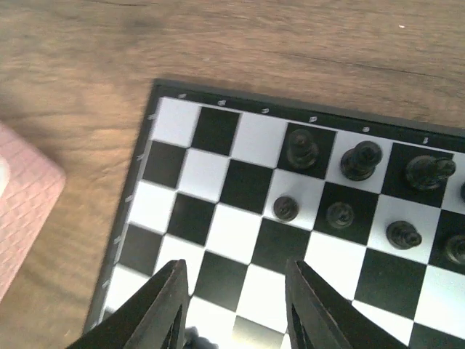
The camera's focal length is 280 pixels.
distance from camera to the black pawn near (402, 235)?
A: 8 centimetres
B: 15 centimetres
B
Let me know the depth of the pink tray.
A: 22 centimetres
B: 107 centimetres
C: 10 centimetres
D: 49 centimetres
A
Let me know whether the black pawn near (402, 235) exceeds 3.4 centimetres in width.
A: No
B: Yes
A
